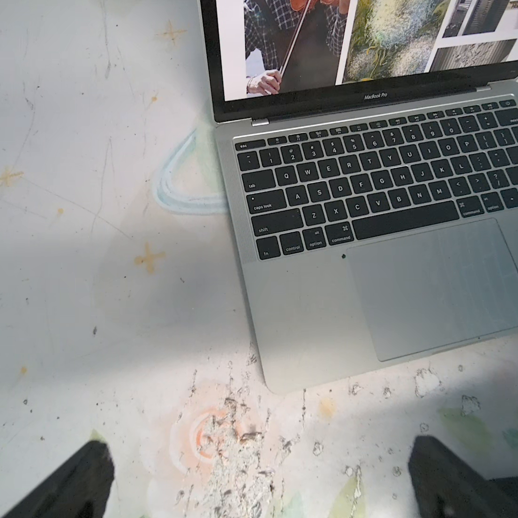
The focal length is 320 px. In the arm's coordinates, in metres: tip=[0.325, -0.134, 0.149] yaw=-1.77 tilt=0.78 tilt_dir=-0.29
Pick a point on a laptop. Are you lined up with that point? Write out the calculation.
Laptop: at (303, 313)
Spot straight below the gripper: (244, 400)
Error right in the picture: about 0.044 m
Error up in the picture: about 0.058 m
Picture right, in the arm's axes = (cos(yaw), sin(yaw)) = (cos(-1.77), sin(-1.77)) = (-0.198, -0.980)
Picture up, in the arm's axes = (-sin(yaw), cos(yaw)) = (0.980, -0.198)
Move = error right * picture right + error up * picture up = 0.044 * (-0.198, -0.980) + 0.058 * (0.980, -0.198) = (0.048, -0.055) m
New position = tip + move = (0.325, -0.134) + (0.048, -0.055) = (0.373, -0.189) m
Length of the move = sqrt(0.048^2 + (-0.055)^2) = 0.073 m
Lined up (within 0.02 m)? 0.073 >= 0.02, so no
